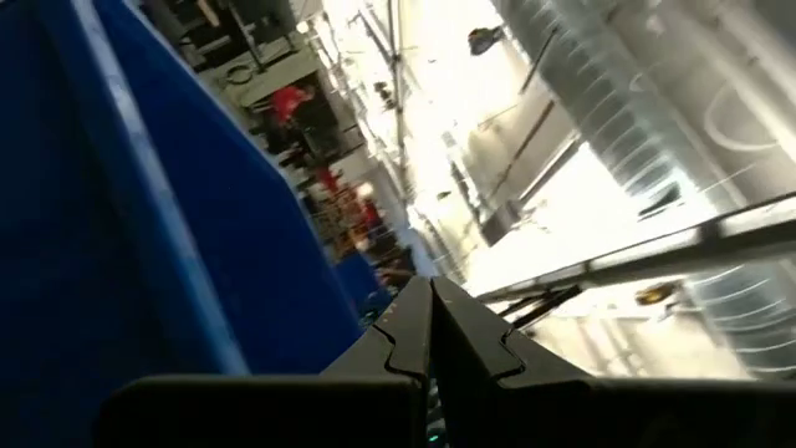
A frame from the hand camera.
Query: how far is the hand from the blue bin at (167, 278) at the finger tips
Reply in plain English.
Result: From the fingertips, the distance to the blue bin at (167, 278) comes to 4.6 inches.
